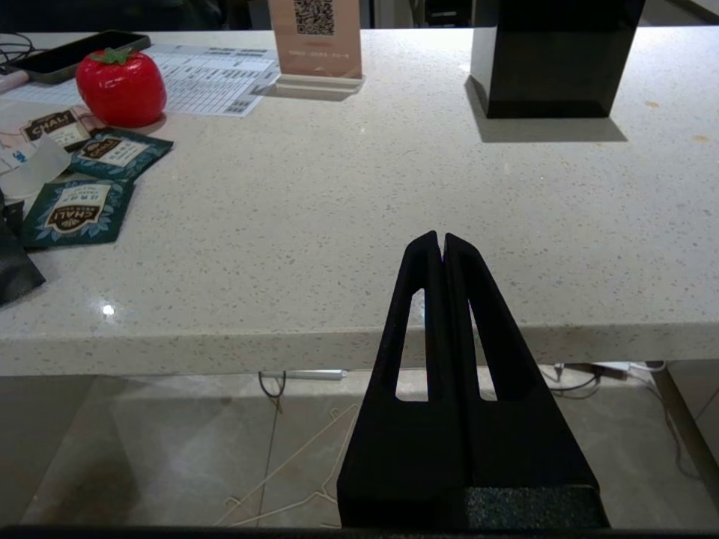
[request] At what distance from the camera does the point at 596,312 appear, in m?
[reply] 0.316
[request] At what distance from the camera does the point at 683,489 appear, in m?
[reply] 1.041
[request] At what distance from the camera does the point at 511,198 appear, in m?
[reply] 0.415
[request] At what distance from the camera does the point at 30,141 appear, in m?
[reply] 0.514
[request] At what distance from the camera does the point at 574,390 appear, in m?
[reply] 1.237
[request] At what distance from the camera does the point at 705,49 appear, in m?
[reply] 0.639
